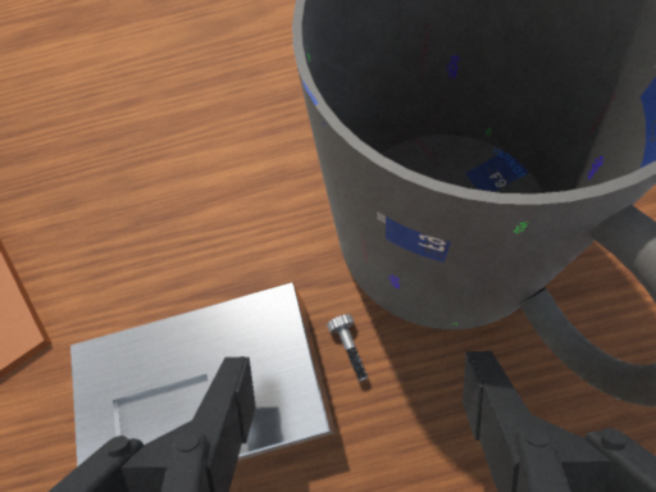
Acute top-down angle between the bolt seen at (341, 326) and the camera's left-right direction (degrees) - 69°
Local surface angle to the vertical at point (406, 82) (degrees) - 1°
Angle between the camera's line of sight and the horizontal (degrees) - 67°
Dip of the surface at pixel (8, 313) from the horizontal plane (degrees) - 0°
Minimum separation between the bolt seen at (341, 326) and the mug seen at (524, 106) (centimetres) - 1 cm
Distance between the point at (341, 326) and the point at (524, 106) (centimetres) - 10 cm
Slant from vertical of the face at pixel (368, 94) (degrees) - 1°
